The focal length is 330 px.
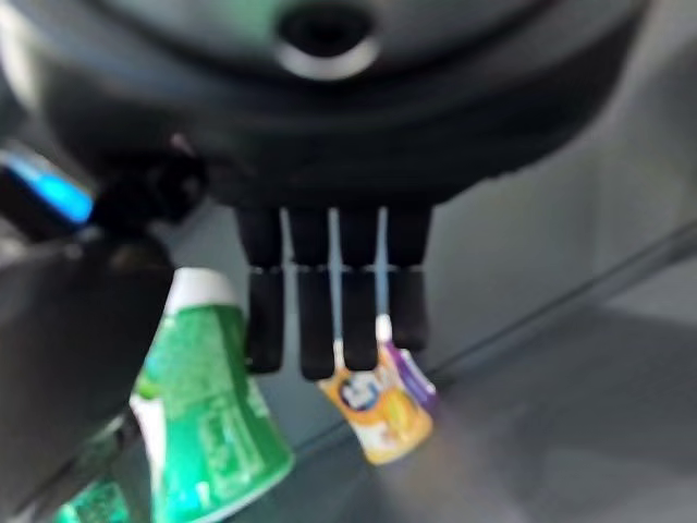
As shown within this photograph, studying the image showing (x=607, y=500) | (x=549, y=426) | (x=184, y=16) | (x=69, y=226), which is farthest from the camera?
(x=549, y=426)

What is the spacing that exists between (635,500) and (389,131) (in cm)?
12.5

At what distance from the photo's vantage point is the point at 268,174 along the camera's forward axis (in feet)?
0.214

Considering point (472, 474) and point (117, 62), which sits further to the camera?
point (472, 474)

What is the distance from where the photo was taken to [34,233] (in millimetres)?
64

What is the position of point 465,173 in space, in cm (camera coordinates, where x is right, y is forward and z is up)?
(2.4, 6.7, 2.0)

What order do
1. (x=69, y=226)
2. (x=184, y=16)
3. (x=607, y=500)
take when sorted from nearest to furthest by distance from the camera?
(x=184, y=16), (x=69, y=226), (x=607, y=500)

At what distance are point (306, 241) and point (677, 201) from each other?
10.82 inches

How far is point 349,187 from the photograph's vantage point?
0.072 m

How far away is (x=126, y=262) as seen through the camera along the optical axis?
6.0 centimetres

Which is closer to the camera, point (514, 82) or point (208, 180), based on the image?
point (514, 82)

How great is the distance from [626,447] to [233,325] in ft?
0.467

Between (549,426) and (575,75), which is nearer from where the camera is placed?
(575,75)

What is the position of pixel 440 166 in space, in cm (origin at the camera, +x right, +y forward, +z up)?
(1.8, 6.3, 2.1)

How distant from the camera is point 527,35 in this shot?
0.137ft

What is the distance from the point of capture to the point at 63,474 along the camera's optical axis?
65 millimetres

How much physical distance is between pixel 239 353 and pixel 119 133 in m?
0.079

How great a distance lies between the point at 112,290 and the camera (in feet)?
0.193

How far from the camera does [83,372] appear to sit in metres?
0.058

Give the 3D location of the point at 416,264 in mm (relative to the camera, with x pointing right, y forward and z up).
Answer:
(24, 114, 3)

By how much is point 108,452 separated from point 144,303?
0.043 metres

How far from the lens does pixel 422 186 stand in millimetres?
72

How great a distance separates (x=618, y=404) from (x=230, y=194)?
0.530 feet
